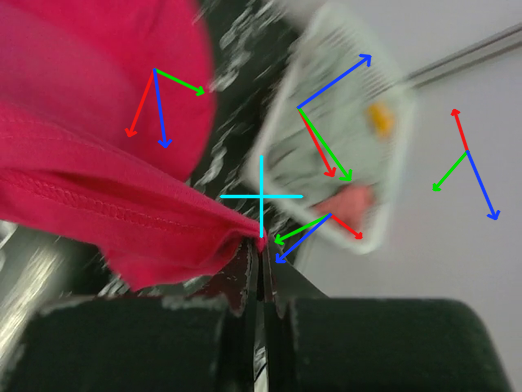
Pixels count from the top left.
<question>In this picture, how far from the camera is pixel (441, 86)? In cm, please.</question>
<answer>57.3 centimeters</answer>
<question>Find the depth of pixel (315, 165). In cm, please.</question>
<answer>49.6 centimeters</answer>
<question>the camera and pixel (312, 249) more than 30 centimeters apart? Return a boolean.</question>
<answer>true</answer>
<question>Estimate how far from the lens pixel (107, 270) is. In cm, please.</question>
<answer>39.2 centimeters</answer>
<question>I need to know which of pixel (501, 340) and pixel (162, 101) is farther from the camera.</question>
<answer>pixel (162, 101)</answer>
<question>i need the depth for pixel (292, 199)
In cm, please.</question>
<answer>42.3 centimeters</answer>
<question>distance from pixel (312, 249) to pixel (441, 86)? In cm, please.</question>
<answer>37.5 centimeters</answer>
